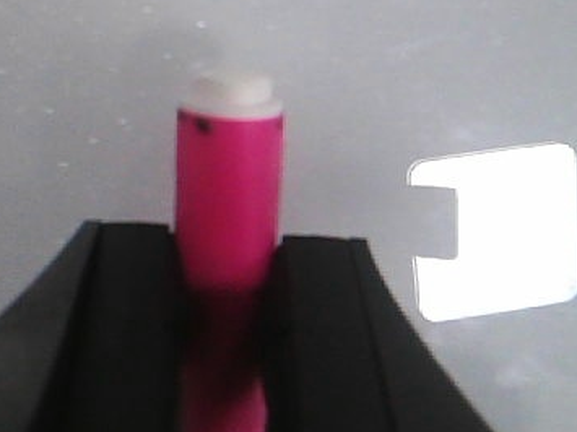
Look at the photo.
Input: Need depth of the surface at (325, 403) from the camera.
Output: 8.4 cm
Input: Could you estimate how far the surface at (30, 125) is from the camera?
Output: 11.8 cm
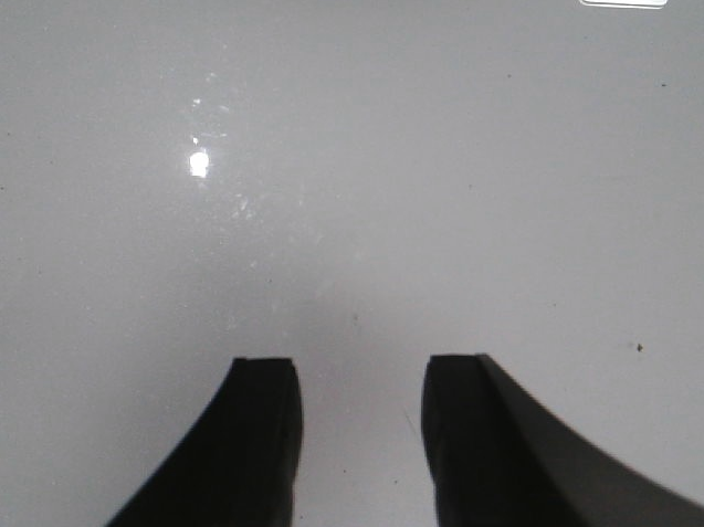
Input: Need depth of the surface at (427, 385) from the camera.
Output: 11.2 cm
Input: Could you estimate how far the surface at (354, 230) is from the camera?
Output: 31.1 cm
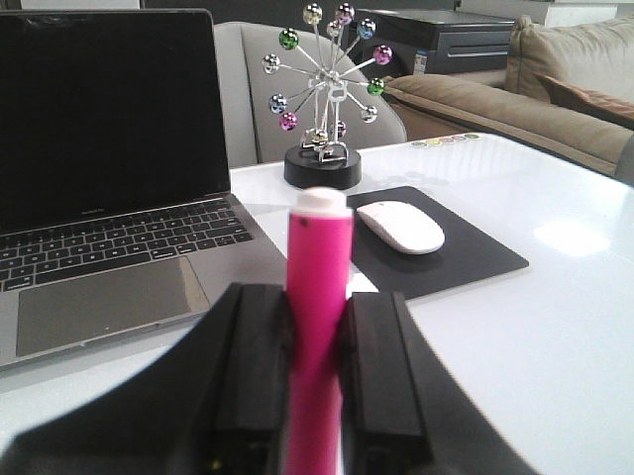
Input: Need depth of the surface at (507, 378) from the camera.
Output: 35.1 cm
Input: Could you estimate how far the surface at (213, 446) is from the camera?
Output: 7.6 cm
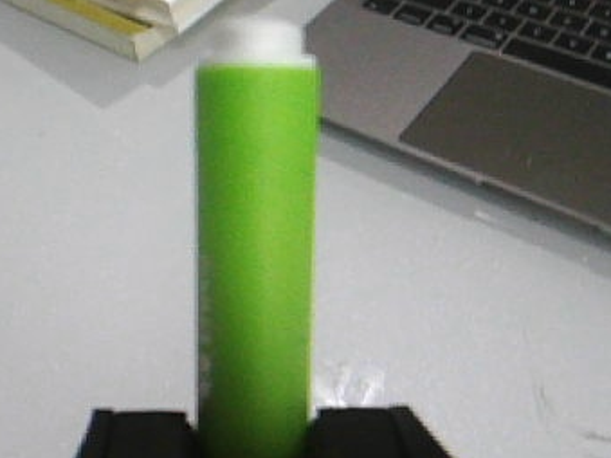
Input: Need depth of the surface at (568, 6) from the camera.
Output: 49.2 cm
Input: Could you estimate how far the surface at (300, 190) is from the camera?
Output: 10.2 cm
